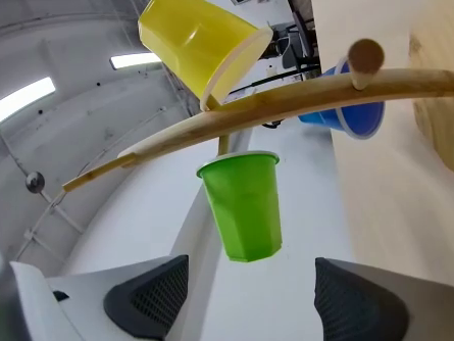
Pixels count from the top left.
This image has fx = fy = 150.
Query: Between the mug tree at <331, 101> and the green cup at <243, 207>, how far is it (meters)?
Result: 0.087 meters
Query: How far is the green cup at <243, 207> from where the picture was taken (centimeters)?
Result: 10.3 centimeters
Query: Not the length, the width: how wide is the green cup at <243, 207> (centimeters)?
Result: 5.0 centimeters
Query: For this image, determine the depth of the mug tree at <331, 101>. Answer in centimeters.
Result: 8.0 centimeters
